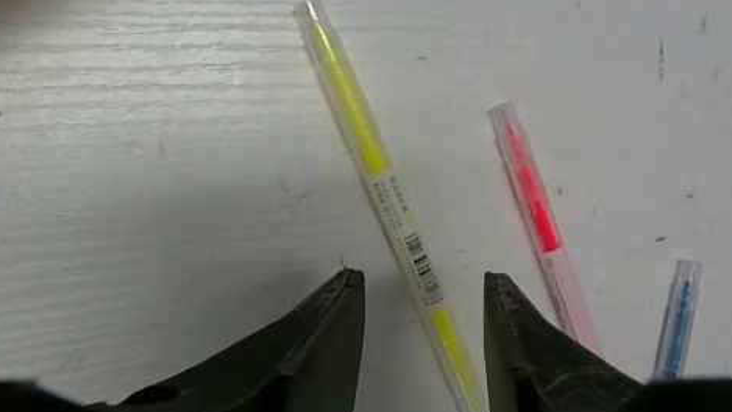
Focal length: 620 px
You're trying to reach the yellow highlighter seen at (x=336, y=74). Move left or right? Should be left.
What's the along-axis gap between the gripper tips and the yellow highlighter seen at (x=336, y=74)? Looks like 6.4 cm.
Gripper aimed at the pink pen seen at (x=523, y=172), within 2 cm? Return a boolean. false
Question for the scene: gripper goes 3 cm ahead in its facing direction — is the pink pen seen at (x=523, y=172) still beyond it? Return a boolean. true
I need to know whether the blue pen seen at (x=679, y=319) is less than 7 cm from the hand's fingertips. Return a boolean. false
